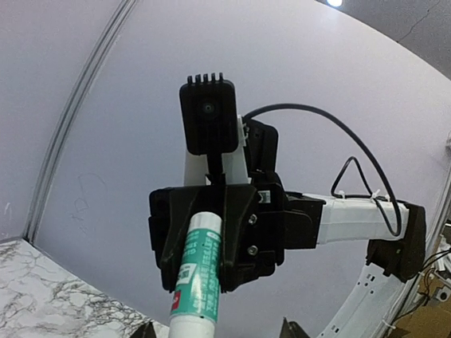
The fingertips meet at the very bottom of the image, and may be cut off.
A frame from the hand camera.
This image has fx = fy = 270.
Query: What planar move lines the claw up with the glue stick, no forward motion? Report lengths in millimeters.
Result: Left 9 millimeters, then up 7 millimeters.
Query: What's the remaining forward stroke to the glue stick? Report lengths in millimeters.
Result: About 6 millimeters.
